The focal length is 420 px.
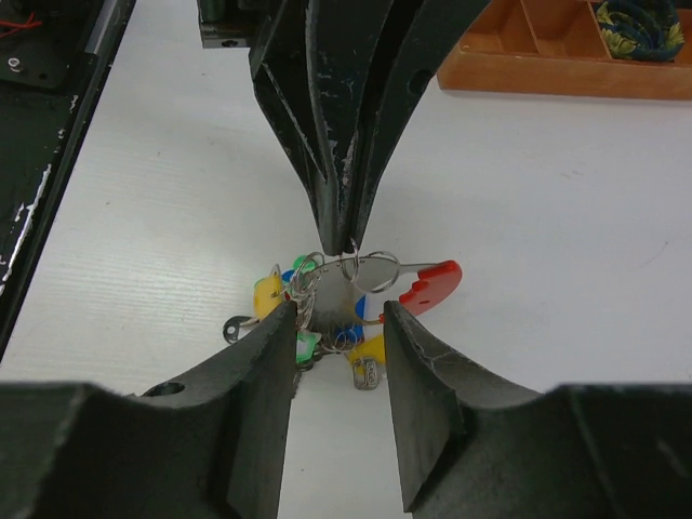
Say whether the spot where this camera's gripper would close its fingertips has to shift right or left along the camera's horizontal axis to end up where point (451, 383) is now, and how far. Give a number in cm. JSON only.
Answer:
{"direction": "right", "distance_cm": 2.1}

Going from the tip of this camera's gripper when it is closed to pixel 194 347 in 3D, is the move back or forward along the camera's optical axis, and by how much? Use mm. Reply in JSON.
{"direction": "forward", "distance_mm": 151}

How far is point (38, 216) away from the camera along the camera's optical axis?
31.2 cm

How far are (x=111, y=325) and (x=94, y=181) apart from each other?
119mm

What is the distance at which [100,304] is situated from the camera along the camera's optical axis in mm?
299

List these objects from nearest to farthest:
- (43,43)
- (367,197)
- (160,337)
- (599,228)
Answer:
(367,197), (160,337), (43,43), (599,228)

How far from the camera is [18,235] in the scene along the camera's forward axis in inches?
11.97

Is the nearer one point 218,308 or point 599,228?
point 218,308

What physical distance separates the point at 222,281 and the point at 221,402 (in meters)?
0.271

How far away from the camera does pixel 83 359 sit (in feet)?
0.936

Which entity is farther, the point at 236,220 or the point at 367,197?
the point at 236,220

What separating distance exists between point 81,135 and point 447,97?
1.107 feet

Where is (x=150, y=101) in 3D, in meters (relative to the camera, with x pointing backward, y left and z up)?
(-0.365, 0.170, 0.139)

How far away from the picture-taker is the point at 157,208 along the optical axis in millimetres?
332

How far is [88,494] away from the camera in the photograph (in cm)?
3.4

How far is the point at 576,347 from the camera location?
0.359 meters

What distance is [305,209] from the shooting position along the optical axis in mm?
356

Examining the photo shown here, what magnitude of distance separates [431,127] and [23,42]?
36.3 cm

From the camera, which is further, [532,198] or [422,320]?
[532,198]

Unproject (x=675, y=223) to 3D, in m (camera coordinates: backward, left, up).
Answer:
(-0.429, -0.338, 0.039)

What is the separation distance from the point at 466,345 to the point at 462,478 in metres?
0.291

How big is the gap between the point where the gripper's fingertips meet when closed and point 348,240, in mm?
31

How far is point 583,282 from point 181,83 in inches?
16.00

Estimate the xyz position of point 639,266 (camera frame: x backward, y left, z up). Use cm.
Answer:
(-40.1, -28.2, -0.5)

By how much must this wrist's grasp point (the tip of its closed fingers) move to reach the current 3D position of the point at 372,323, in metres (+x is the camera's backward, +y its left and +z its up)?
(-0.176, -0.022, -0.031)

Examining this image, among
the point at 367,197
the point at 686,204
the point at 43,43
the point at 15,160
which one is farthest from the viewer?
the point at 686,204

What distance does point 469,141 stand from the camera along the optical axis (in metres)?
0.415
